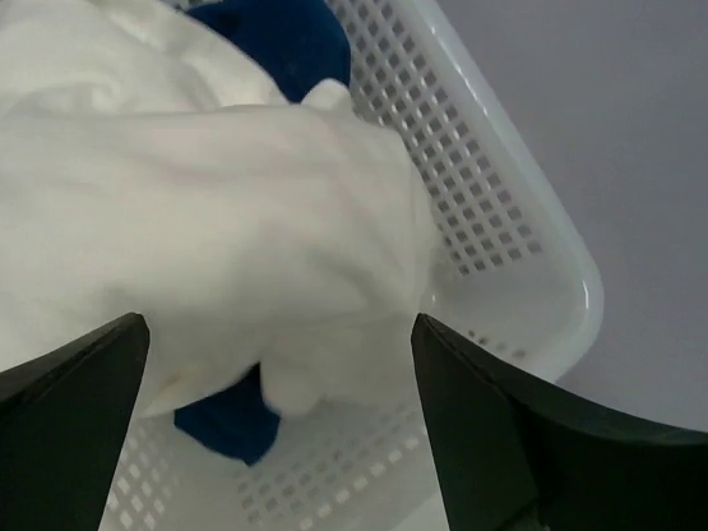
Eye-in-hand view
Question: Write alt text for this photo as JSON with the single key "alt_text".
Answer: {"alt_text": "White and dark blue fabric in a white perforated plastic basket, with two dark gripper fingers in the foreground"}

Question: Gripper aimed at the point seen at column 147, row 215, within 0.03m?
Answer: No

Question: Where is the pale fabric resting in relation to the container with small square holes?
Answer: inside it

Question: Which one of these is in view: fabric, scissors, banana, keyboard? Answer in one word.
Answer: fabric

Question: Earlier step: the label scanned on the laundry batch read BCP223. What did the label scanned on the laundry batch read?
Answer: The label on the laundry batch read BCP223.

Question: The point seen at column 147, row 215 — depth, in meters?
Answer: 0.165m

